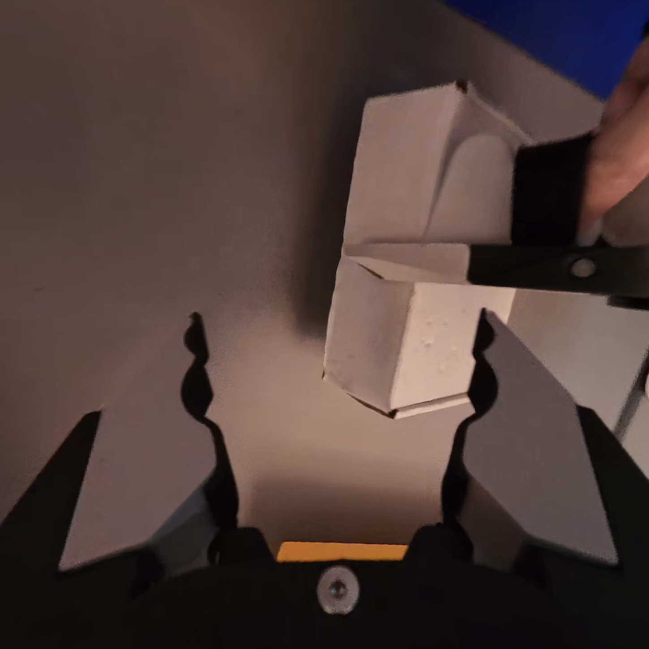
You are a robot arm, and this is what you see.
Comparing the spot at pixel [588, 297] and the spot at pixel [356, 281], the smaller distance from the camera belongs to the spot at pixel [356, 281].
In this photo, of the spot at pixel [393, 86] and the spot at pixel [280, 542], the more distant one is the spot at pixel [280, 542].
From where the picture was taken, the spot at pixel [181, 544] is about 64 millimeters away.
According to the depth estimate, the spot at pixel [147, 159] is 206 millimeters from the camera.
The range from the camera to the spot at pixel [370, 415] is 278 millimeters.
